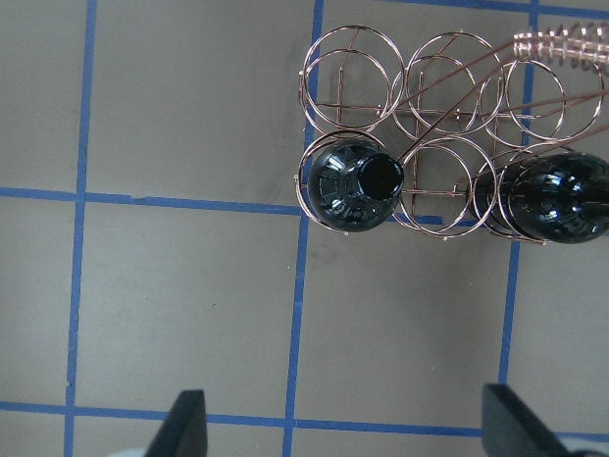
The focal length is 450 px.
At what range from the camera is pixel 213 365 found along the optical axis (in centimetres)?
50.5

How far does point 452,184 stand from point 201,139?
0.278m

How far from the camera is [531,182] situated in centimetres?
35.2

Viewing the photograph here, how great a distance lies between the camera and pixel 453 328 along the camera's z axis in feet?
1.654

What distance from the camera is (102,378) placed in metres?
0.504

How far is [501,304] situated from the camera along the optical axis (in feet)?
1.651

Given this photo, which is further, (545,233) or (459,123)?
(459,123)

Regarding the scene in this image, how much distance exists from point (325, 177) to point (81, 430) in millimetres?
412

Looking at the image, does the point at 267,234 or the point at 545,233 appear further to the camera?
the point at 267,234

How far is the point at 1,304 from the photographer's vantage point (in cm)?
49.9

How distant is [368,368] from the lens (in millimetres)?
506

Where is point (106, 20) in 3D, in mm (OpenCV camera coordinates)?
(-211, -222, 483)

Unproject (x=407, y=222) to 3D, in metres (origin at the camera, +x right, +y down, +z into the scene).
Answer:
(0.114, -0.007, 0.499)

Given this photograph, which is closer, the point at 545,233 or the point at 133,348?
the point at 545,233

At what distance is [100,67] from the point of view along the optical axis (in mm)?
486

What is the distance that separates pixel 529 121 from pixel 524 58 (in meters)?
0.347

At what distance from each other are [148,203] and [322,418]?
0.306m

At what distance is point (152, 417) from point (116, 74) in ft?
1.239

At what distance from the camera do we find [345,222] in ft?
1.095

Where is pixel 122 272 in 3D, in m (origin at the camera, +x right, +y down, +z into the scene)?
(-0.199, 0.048, 0.498)

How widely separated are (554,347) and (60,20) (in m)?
0.649
